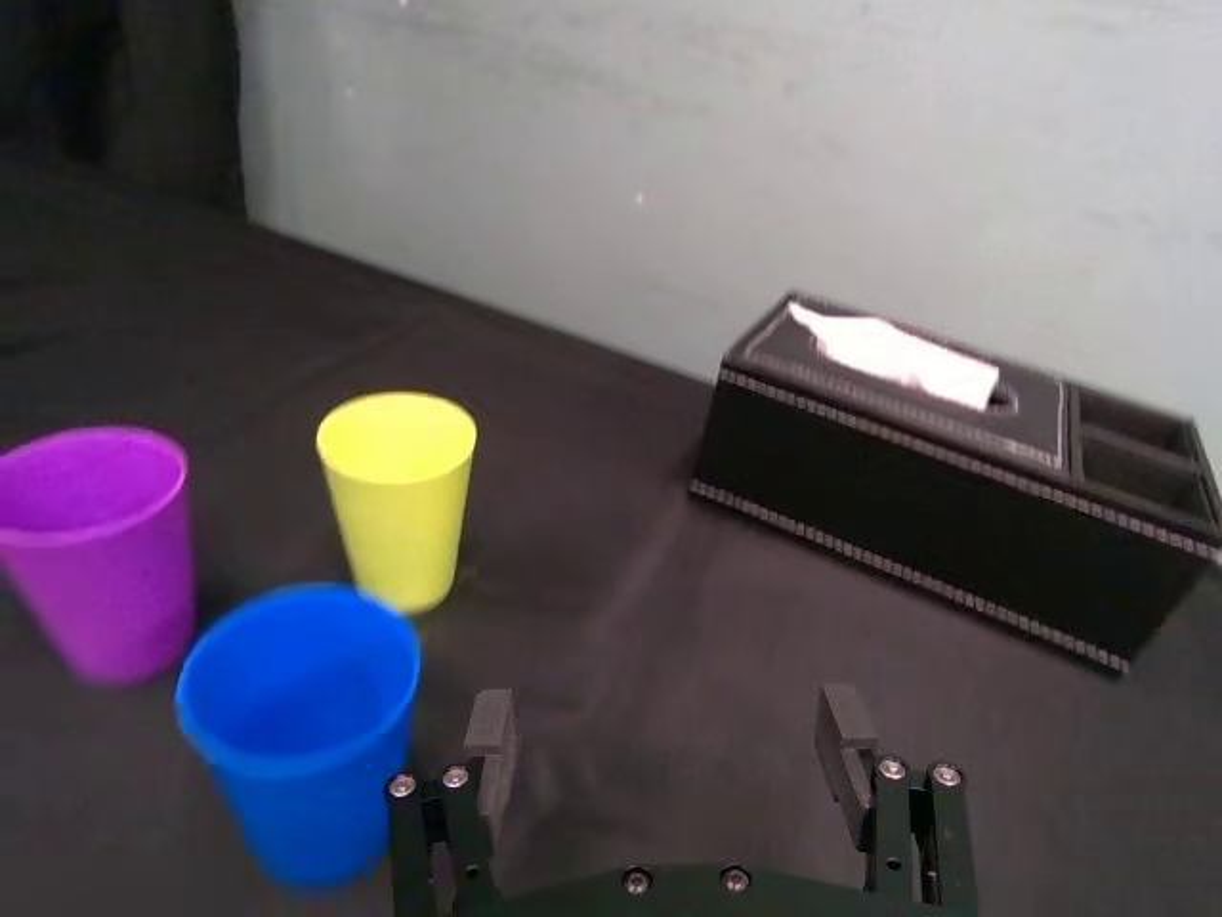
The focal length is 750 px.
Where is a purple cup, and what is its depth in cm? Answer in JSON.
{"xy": [102, 547], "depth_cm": 24.3}
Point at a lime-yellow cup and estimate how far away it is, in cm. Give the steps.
Position in the image: (398, 493)
Edges: (329, 491), (465, 511)
Apparent size = sqrt((465 - 329)^2 + (511 - 491)^2) = 137 px
True size: about 5.5 cm
Distance from the camera = focal length * true size / apparent size = 750 * 5.5 / 137 = 30.1 cm
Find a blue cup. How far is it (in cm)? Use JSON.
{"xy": [298, 726], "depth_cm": 25.6}
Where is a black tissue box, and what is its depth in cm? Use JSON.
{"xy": [955, 472], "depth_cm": 35.9}
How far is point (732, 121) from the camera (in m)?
0.722
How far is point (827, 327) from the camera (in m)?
0.428
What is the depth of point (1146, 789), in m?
0.322
